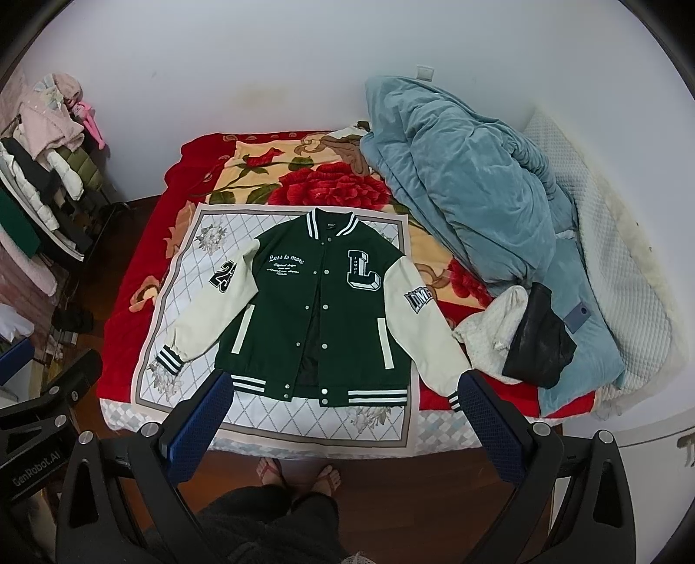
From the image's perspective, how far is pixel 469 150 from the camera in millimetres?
708

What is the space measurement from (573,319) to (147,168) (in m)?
2.586

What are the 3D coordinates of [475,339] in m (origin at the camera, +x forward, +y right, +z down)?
(0.716, 0.389, 0.138)

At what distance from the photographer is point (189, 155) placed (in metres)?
1.142

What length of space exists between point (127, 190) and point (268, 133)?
132.8 cm

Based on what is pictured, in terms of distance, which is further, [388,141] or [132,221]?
[132,221]

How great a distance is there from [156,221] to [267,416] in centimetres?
93.6

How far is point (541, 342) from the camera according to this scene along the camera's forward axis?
0.646 m

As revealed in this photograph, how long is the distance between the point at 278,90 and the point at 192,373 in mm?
1339

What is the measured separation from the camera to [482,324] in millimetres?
732

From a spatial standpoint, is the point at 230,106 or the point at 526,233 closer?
the point at 526,233

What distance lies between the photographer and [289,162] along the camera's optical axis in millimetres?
1128

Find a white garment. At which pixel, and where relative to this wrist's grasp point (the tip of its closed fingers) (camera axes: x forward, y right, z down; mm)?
(491, 334), offset (588, 446, 90)

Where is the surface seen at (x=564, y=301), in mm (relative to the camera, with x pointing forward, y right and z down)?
(781, 865, 34)

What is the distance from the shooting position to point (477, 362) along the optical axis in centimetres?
69.8

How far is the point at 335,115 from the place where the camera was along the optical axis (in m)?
1.197

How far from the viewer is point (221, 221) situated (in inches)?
37.06
